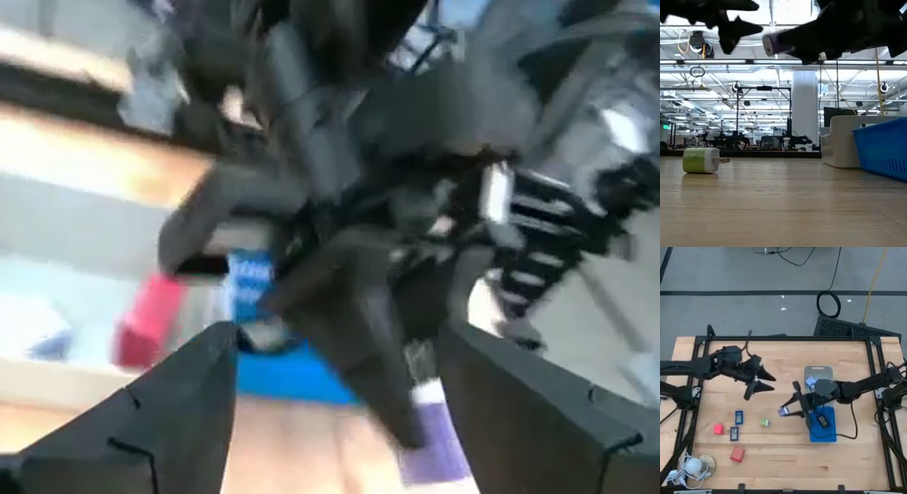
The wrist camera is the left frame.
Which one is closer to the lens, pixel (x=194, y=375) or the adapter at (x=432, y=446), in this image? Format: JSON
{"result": "pixel (x=194, y=375)"}

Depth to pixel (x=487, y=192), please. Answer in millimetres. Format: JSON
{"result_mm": 671}

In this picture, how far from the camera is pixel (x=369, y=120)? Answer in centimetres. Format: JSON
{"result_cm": 22.7}

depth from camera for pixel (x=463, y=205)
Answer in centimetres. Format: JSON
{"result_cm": 70.7}

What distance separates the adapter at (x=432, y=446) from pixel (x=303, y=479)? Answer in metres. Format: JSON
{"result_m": 0.193}

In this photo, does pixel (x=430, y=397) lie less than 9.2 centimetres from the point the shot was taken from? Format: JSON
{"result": false}

